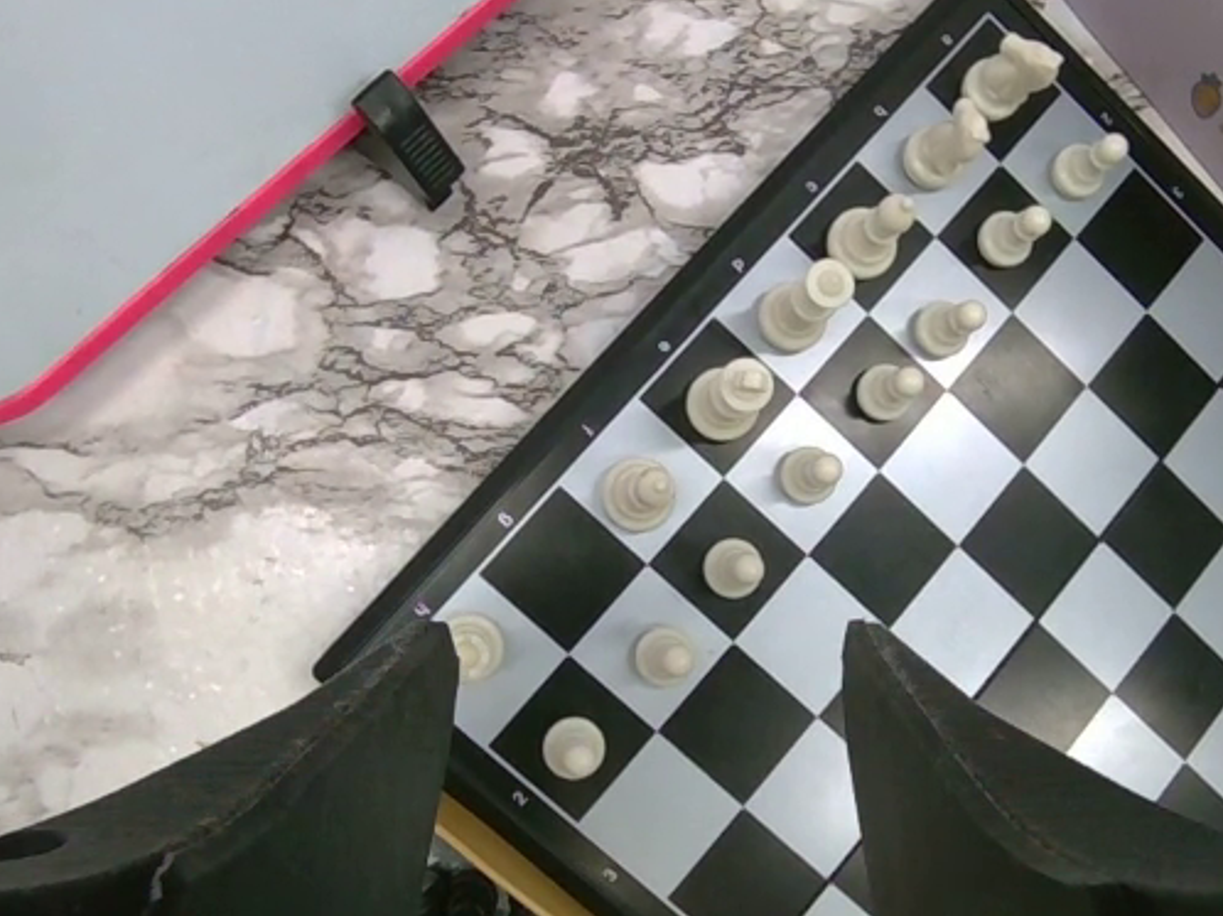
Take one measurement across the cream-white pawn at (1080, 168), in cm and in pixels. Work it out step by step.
Physical size ≈ 2.3 cm
Edge pixels: (1058, 191), (1115, 134)
Size in pixels = √((1115 - 1058)² + (191 - 134)²) = 81 px
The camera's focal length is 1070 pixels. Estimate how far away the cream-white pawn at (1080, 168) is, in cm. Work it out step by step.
Distance from the camera = focal length × physical size / size in pixels = 1070 × 2.3 / 81 = 30.4 cm
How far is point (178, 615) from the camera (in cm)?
28.0
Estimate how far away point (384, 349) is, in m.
0.293
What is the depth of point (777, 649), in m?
0.293
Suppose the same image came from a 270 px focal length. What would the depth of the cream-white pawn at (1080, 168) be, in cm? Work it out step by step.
Distance from the camera = focal length × physical size / size in pixels = 270 × 2.3 / 81 = 7.7 cm
